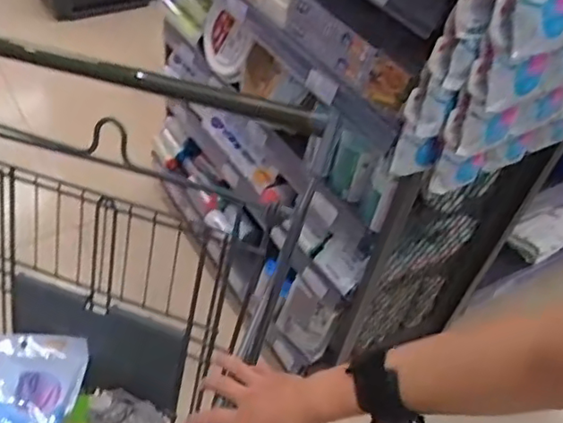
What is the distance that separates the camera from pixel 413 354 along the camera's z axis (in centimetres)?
46.2

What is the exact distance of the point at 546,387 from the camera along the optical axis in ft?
1.312

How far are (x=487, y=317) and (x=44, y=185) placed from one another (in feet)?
4.190

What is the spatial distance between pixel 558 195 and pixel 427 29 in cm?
88.6

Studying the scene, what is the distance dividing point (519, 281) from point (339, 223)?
0.729m

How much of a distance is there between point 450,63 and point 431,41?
0.110 m

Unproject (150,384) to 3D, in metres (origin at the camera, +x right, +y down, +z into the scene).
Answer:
(-0.193, 0.255, 0.825)

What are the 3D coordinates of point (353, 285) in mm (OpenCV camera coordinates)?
(137, 148, 1175)

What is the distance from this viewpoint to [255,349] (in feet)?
4.795

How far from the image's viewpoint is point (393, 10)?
0.838 metres

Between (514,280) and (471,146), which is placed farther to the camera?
(514,280)

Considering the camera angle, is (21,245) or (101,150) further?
(21,245)

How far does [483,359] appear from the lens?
0.430 m

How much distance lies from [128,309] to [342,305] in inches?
22.84

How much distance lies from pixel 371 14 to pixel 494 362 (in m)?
0.605

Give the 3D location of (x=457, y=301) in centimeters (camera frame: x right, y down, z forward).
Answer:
(43.4, 22.8, 152.1)

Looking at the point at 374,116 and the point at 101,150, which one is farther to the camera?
the point at 374,116

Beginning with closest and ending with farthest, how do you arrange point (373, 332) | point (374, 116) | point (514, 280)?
1. point (374, 116)
2. point (373, 332)
3. point (514, 280)

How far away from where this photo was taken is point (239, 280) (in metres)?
1.441

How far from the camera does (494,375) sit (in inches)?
16.76

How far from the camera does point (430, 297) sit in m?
1.411

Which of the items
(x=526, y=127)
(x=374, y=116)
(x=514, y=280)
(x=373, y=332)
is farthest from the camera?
(x=514, y=280)

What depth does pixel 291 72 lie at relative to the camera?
1144 millimetres
